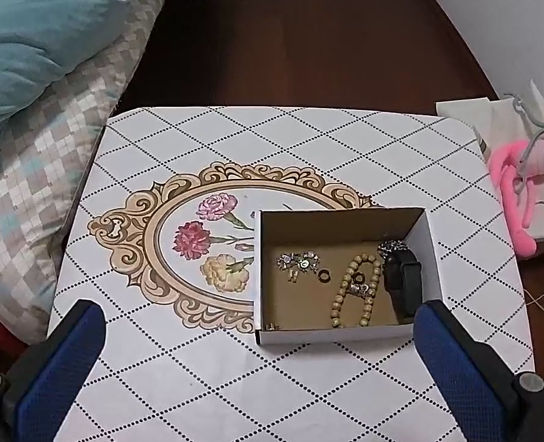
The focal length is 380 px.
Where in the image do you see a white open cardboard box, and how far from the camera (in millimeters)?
[429, 260], 352 millimeters

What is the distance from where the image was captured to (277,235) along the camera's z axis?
39.8 centimetres

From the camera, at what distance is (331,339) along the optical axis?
35.0 cm

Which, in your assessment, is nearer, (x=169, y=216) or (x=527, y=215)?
(x=169, y=216)

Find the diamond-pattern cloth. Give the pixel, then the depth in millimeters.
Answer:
[224, 418], 328 millimeters

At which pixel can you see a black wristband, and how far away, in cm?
(402,281), 37.2 cm

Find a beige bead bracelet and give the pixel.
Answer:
(353, 287)

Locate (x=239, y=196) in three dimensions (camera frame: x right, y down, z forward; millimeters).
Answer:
(-40, -30, 449)

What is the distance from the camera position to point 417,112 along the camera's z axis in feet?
3.75

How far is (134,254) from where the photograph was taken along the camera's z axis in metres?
0.41

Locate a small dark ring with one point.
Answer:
(323, 276)

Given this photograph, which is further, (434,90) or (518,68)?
(434,90)

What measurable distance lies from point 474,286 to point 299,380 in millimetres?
231

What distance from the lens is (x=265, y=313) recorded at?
14.97 inches

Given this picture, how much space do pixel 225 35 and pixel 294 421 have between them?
53.82 inches

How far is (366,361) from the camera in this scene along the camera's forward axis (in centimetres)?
35.8

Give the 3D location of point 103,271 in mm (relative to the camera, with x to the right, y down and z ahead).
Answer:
(-192, 60, 397)

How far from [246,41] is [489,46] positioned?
91.3 cm

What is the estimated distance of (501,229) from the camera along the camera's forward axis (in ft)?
1.41

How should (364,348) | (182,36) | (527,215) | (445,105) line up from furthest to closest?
1. (182,36)
2. (445,105)
3. (527,215)
4. (364,348)

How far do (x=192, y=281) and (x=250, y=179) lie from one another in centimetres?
14.7

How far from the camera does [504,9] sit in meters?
0.91

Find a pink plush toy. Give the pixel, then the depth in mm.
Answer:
(541, 168), 729 mm
